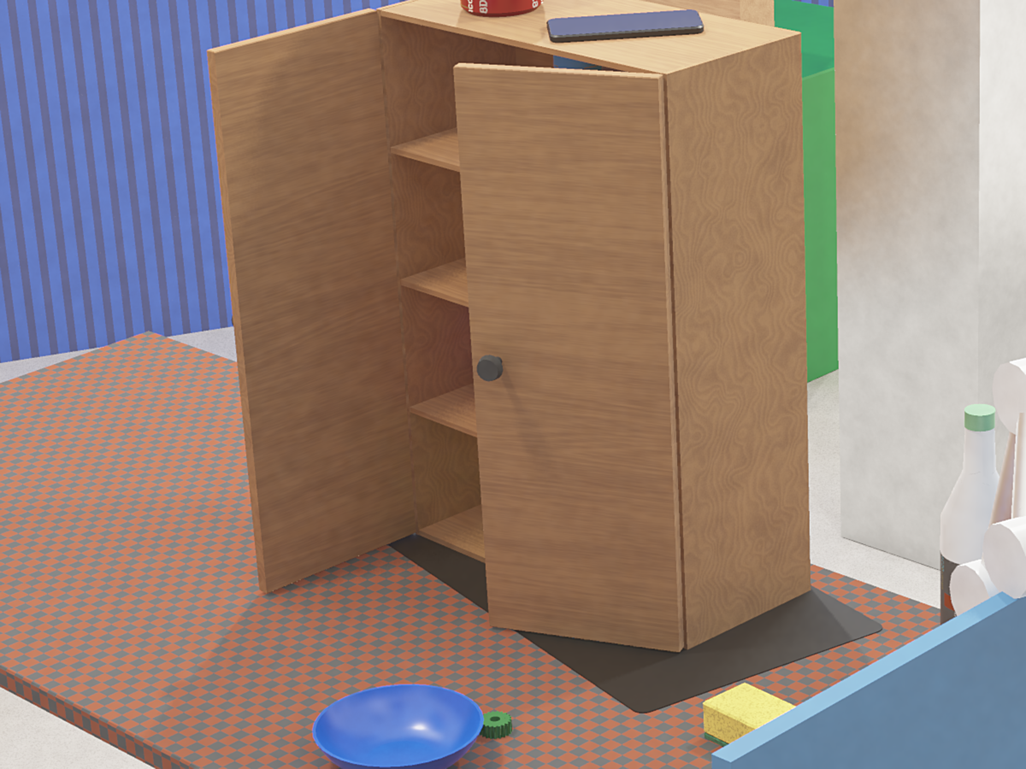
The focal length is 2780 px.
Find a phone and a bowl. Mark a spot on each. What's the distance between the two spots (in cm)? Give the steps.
Phone: pixel (624, 26), depth ≈ 285.3 cm
Bowl: pixel (398, 728), depth ≈ 278.6 cm
Difference in the image plane ≈ 74.7 cm
Depth difference = 285.3 - 278.6 = 6.7 cm
Straight-line distance = √(difference in the image plane² + depth difference²) = √(74.7² + 6.7²) = 75.0 cm
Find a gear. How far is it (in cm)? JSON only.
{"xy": [496, 724], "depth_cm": 277.1}
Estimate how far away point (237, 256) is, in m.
2.964
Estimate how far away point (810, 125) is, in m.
5.707
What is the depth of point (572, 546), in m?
2.922
